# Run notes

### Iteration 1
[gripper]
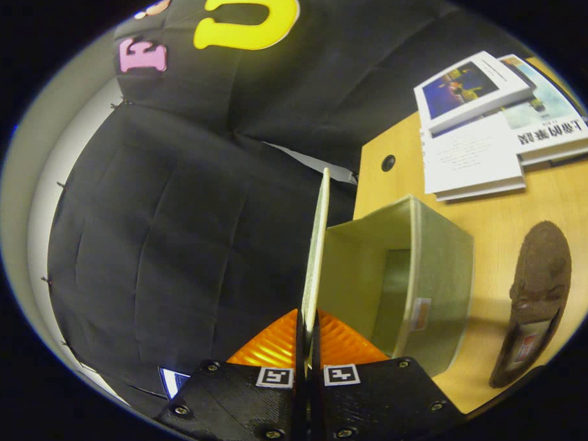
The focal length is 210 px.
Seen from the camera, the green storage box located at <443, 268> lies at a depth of twenty centimetres.
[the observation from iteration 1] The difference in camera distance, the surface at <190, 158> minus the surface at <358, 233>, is forty-eight centimetres.

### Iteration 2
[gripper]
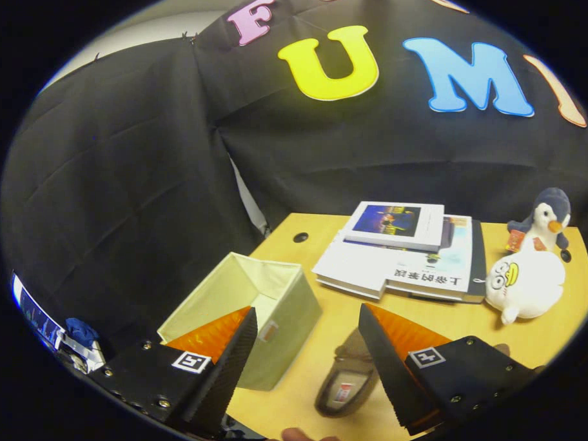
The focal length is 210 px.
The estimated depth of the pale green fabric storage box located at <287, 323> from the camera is thirty-one centimetres.

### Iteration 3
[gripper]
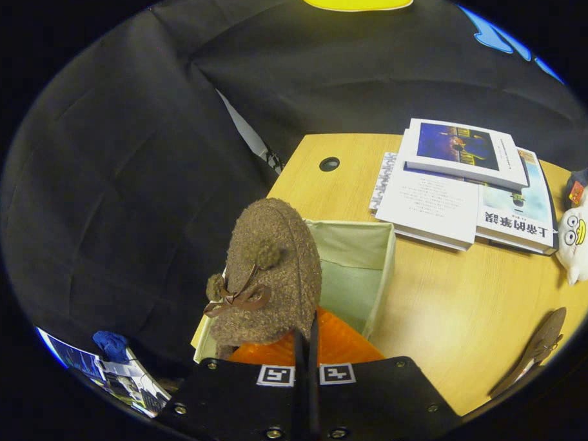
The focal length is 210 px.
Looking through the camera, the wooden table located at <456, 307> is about twenty-four centimetres away.
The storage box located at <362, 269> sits thirty-five centimetres from the camera.
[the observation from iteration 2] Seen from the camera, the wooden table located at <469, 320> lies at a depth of twenty-five centimetres.
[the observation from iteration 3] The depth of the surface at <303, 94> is fifty-seven centimetres.
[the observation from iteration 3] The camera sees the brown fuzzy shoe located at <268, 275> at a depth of twelve centimetres.
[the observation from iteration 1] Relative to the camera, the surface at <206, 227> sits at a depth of eighty-three centimetres.
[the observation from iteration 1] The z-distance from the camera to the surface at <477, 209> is twenty-five centimetres.
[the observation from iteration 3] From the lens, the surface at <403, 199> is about thirty-two centimetres away.
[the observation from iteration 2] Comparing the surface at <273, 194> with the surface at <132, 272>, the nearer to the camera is the surface at <132, 272>.
